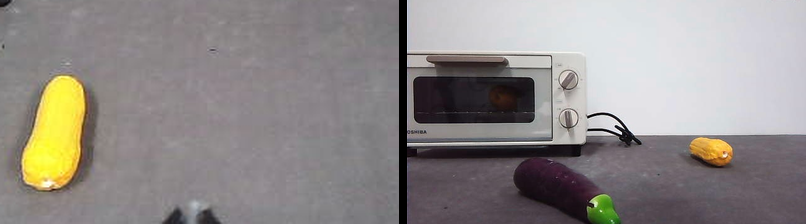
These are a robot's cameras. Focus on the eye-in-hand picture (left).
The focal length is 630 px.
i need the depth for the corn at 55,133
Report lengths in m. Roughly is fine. Somewhere near 0.53 metres.
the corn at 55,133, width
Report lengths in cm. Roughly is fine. Maybe 5 centimetres.
